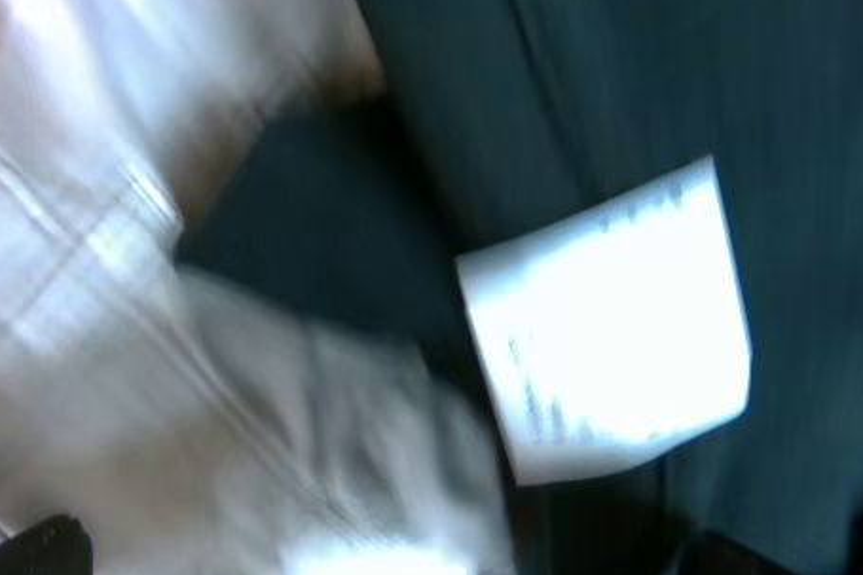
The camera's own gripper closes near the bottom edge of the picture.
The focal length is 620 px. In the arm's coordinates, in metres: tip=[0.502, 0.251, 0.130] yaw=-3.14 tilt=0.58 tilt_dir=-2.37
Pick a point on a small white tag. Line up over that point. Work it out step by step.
Small white tag: pixel (604, 296)
Where the gripper would land: (306, 482)
Error right in the image ≈ 0.017 m
Error up in the image ≈ 0.040 m
Image right, in the arm's axes = (cos(yaw), sin(yaw)) = (cos(-3.14), sin(-3.14)) = (-1.000, -0.002)
Image up, in the arm's axes = (-sin(yaw), cos(yaw)) = (0.002, -1.000)
Move = error right × image right + error up × image up = 0.017 × (-1.000, -0.002) + 0.040 × (0.002, -1.000) = (-0.017, -0.040) m
Goal = tip + move = (0.502, 0.251) + (-0.017, -0.040) = (0.485, 0.211) m
Length of the move = √((-0.017)² + (-0.040)²) = 0.043 m
Lined up before moving (within 0.02 m)? 0.043 ≥ 0.02, so no
